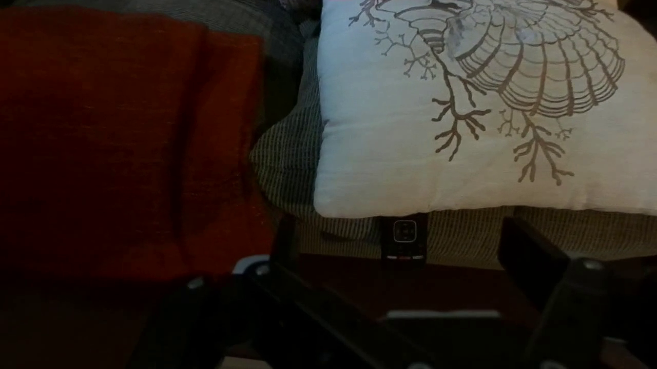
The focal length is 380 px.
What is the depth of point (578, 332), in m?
0.081
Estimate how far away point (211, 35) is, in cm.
55.9
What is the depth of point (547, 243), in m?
0.131
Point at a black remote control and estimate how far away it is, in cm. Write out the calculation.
Position in the image: (402, 228)
Edge pixels: (381, 240), (426, 240)
Apparent size = 426 - 381 = 45 px
Real size ≈ 5.2 cm
Depth = focal length × real size / apparent size = 380 × 5.2 / 45 = 43.9 cm
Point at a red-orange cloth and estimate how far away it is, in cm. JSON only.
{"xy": [131, 201], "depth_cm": 43.2}
